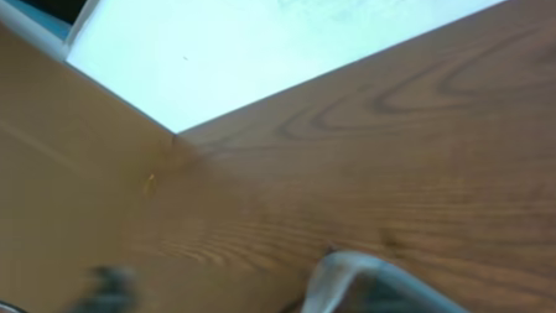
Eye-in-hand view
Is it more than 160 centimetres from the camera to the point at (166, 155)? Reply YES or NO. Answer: NO.
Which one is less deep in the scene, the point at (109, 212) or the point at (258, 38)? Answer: point at (258, 38)
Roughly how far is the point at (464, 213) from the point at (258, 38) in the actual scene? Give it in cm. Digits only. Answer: 43.7
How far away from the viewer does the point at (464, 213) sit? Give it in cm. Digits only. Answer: 38.0
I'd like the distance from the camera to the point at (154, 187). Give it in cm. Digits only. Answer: 103.2
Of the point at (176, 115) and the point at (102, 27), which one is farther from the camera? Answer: point at (176, 115)
